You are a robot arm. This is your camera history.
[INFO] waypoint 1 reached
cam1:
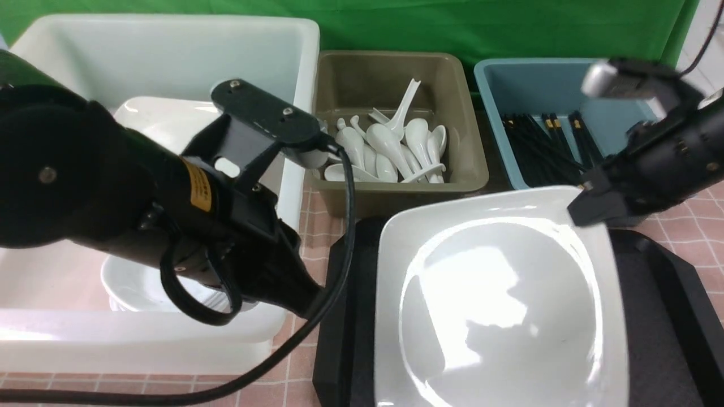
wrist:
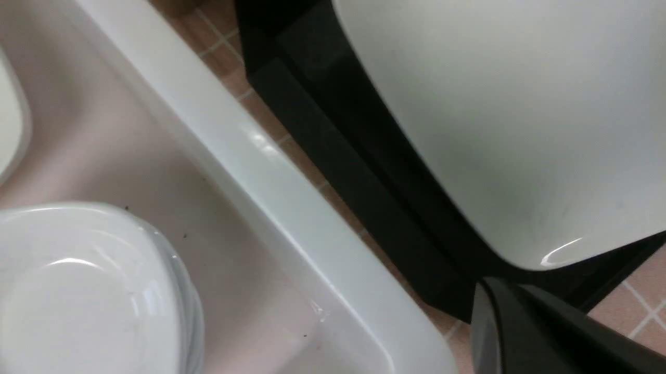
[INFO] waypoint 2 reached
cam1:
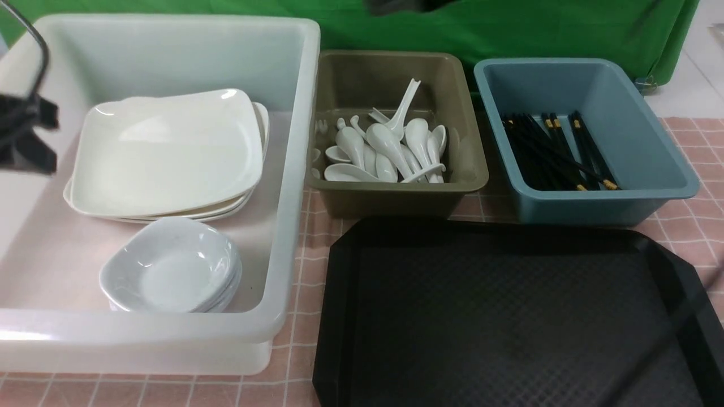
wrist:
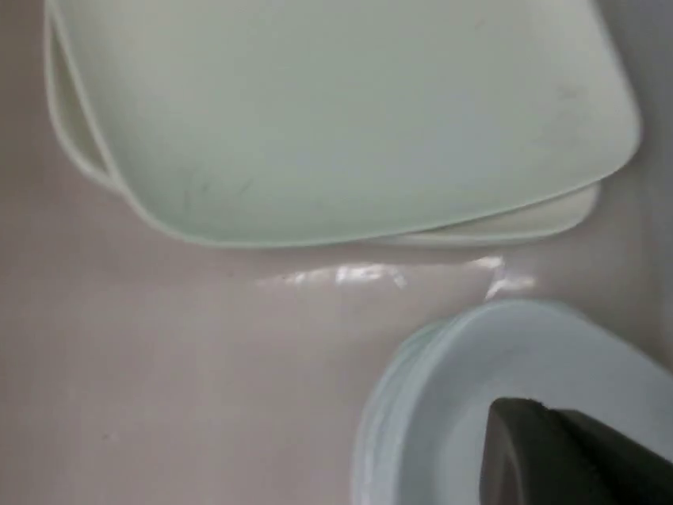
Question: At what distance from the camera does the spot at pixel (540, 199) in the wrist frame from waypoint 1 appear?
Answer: roughly 30.2 cm

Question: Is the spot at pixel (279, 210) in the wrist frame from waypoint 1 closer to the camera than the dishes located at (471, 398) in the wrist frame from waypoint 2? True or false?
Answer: true

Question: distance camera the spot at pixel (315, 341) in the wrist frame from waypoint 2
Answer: roughly 29.5 cm

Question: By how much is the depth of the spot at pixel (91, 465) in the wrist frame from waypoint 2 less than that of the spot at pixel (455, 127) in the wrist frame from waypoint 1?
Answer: 4.8 cm

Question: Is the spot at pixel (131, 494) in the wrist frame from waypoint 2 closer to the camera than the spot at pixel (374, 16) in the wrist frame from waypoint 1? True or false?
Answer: true

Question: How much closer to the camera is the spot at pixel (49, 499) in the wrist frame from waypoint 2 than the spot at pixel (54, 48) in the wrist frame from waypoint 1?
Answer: 5.1 cm

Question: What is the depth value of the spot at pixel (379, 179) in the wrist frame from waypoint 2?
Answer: roughly 29.8 cm

